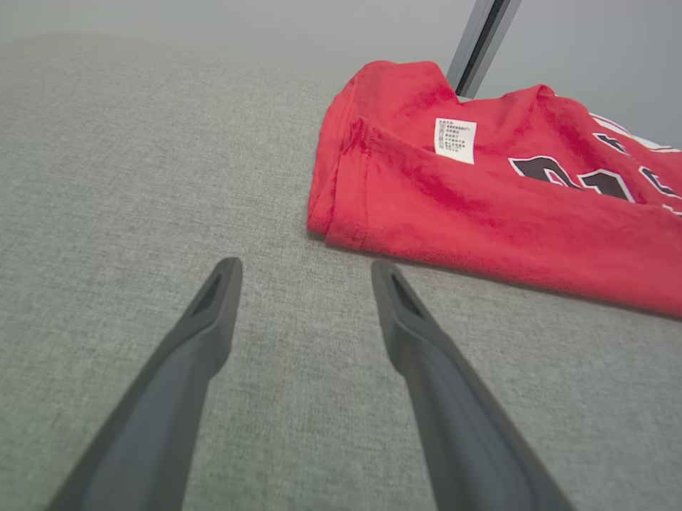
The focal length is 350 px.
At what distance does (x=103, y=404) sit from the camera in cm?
11.1

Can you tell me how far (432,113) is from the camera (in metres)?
0.281

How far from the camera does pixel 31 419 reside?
0.105 metres

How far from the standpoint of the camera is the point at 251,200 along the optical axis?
0.604ft

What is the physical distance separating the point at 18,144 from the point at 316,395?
8.62 inches

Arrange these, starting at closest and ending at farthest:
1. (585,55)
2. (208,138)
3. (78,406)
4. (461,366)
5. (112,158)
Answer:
(461,366) → (78,406) → (112,158) → (208,138) → (585,55)

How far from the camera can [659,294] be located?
18.2 cm

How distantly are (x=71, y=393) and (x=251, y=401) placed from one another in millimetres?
60

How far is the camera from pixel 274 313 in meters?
0.144

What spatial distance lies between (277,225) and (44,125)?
169 mm

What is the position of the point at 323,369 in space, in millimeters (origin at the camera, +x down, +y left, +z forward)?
(43, 7, 134)

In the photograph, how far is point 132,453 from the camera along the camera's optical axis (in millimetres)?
55

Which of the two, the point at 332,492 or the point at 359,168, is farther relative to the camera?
the point at 359,168

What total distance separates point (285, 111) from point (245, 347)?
0.198 m

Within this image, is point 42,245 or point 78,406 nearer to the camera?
point 78,406

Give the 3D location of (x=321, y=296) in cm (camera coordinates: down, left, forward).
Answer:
(1.8, 0.8, 15.3)

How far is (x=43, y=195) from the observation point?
161 mm

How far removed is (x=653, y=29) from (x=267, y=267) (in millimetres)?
815

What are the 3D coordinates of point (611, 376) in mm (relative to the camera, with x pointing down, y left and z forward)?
(53, -117, 157)

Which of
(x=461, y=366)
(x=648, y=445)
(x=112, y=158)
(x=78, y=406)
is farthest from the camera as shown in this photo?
(x=112, y=158)

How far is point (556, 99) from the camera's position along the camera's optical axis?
0.991 feet

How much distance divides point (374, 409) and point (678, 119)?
3.019ft

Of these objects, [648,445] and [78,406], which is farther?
[648,445]
